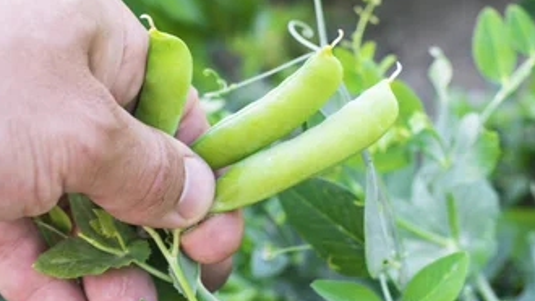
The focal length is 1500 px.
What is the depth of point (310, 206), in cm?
51.0
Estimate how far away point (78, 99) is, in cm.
43.4
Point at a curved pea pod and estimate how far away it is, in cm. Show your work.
Pixel: (308, 151)
Endpoints: (213, 204), (398, 101)
Span in the image = sqrt((398 - 213)**2 + (204 - 101)**2) = 212 px
Physical span ~ 6.5 cm
Depth = focal length * physical span / span in the image = 1500 * 6.5 / 212 = 46.0 cm
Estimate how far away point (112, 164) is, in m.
0.443
